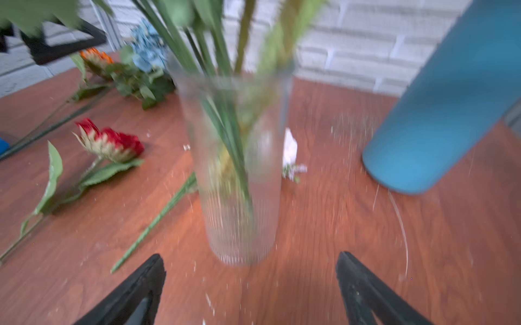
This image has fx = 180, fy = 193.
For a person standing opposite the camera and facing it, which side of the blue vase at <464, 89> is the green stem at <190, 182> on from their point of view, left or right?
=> Right.
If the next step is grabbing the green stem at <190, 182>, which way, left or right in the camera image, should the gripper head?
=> Left.
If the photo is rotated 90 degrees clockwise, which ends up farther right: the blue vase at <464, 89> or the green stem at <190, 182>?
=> The blue vase.
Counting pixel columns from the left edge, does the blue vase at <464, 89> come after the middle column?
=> Yes.
